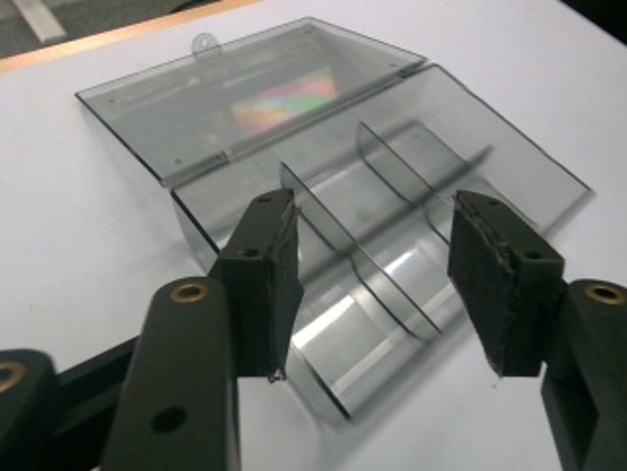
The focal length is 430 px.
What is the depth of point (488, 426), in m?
0.201
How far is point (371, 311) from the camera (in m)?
0.218
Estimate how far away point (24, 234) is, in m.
0.209
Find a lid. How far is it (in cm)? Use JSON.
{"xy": [200, 108], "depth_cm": 26.2}
